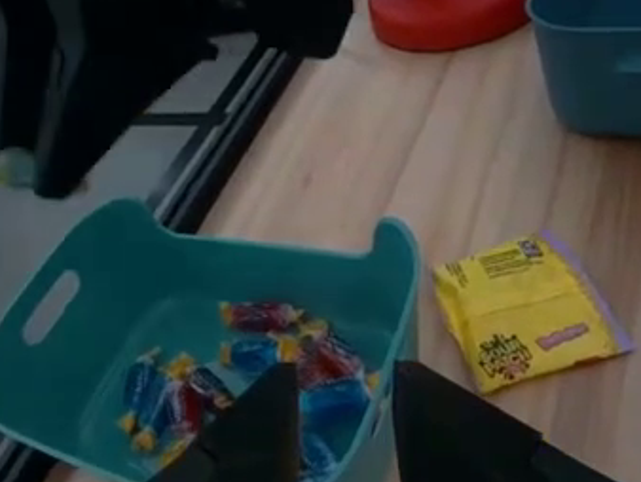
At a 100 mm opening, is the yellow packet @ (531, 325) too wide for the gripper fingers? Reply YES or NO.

NO

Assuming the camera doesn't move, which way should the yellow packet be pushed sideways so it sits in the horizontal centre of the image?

left

